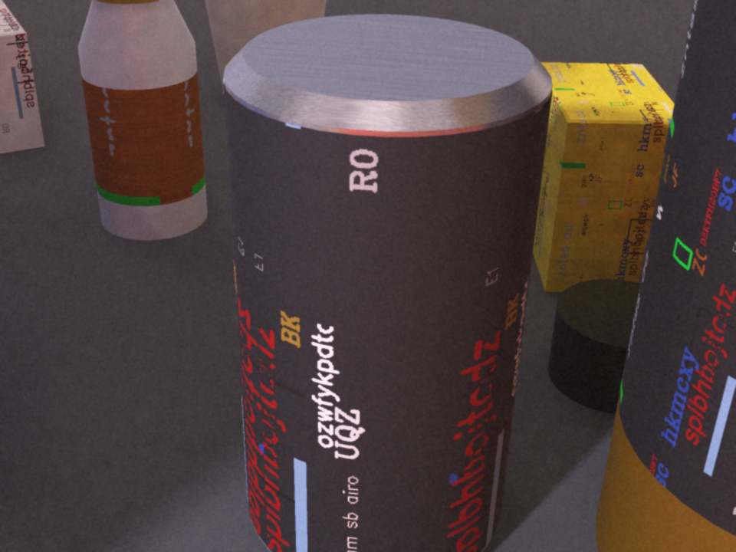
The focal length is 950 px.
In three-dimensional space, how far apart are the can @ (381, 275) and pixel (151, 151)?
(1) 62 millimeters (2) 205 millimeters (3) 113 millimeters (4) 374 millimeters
(2) 205 millimeters

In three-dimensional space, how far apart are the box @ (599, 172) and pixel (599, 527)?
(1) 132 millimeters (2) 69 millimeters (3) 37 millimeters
(1) 132 millimeters

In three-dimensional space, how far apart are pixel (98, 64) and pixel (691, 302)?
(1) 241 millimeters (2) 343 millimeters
(1) 241 millimeters

